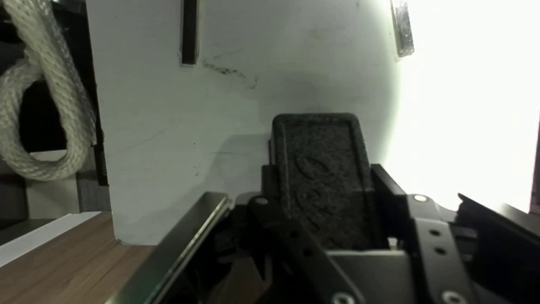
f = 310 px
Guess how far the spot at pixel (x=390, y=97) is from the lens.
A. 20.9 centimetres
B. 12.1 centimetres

A. 20.9 centimetres

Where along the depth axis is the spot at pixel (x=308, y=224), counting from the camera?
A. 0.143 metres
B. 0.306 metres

A. 0.143 metres

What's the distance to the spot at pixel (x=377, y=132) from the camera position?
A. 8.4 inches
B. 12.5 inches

A. 8.4 inches

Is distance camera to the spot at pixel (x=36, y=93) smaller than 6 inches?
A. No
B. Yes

A. No

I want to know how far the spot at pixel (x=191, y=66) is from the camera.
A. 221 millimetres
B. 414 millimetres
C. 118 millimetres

A. 221 millimetres

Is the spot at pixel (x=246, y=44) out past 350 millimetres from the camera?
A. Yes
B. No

B. No

